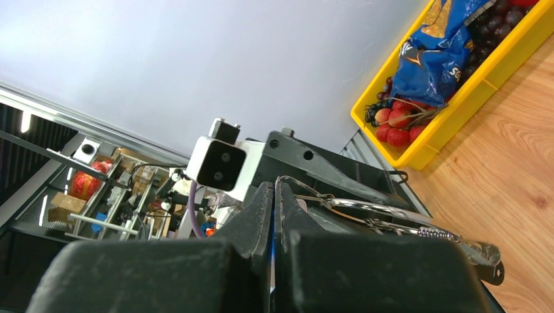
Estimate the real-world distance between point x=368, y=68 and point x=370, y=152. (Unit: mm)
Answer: About 194 mm.
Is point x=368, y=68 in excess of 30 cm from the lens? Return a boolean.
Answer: True
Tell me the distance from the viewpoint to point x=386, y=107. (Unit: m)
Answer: About 0.562 m.
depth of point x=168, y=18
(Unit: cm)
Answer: About 55.5 cm.
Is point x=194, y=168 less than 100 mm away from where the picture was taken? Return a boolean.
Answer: False
